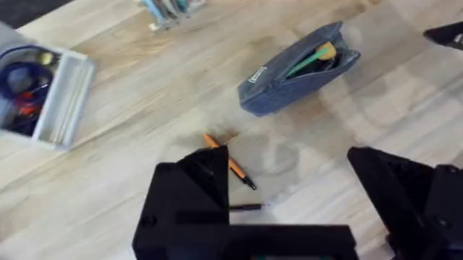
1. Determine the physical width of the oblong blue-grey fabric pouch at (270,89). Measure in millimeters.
92 mm
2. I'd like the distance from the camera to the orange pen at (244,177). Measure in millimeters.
510 mm
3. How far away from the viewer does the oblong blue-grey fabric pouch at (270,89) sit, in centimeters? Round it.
44 cm
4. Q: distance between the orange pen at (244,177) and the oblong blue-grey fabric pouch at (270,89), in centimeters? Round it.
18 cm
